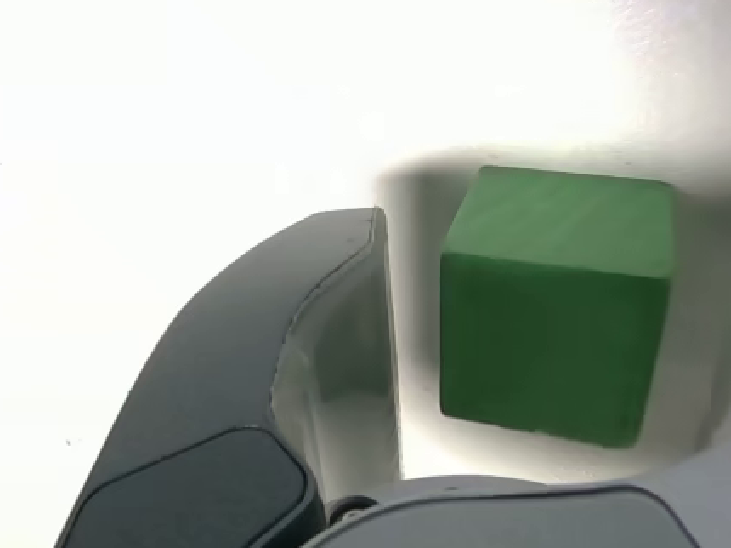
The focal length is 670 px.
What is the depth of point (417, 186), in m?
0.158
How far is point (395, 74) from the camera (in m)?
0.145
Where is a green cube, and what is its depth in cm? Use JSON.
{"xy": [555, 300], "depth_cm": 11.5}
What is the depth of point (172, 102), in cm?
16.9
